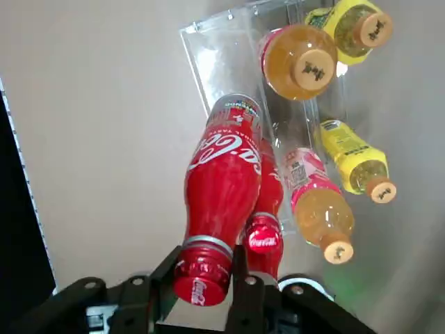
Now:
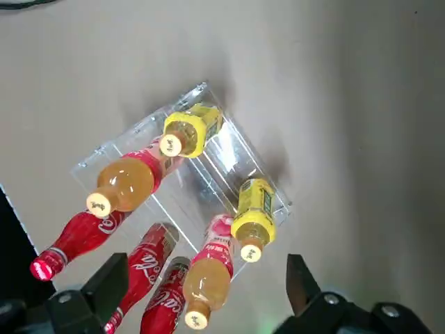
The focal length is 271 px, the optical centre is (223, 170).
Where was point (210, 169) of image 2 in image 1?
hidden
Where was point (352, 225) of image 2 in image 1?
[400, 194]
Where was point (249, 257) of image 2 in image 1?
[381, 197]
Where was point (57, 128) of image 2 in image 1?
out of view
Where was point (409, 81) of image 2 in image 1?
out of view
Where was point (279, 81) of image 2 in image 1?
[415, 16]
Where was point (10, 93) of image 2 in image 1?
out of view
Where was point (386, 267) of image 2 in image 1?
[408, 239]
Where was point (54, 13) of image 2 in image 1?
out of view
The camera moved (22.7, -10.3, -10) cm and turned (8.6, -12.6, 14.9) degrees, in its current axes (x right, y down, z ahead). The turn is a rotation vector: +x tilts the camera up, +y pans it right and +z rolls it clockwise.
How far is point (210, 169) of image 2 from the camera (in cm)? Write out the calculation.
Same point in image 1: hidden, so can't triangulate
Depth by eye: about 57.7 cm
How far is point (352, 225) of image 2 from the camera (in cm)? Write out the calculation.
Same point in image 1: (400, 194)
Lens distortion: small
Corrected for the turn = (400, 194) rotated by (-8.6, 12.6, -14.9) degrees = (510, 179)
Shift in x = 510 - 352 = 158 px
Pixels from centre = 510 - 223 = 287 px
Depth = (focal length * move right - pixels from centre * move ahead) / shift = (271 * 22.7 - 287 * (-10)) / 158 = (6151.7 - (-2870)) / 158 = 9021.7 / 158 = 57.1 cm
